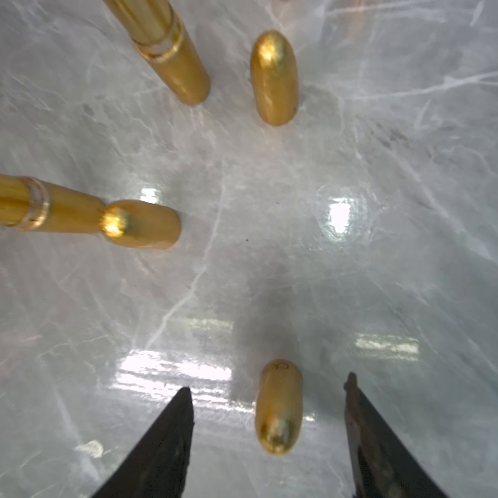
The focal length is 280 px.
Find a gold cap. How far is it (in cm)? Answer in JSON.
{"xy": [279, 410], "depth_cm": 9.7}
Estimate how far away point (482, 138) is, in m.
0.123
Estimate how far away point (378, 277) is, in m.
0.126
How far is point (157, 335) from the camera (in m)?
0.136
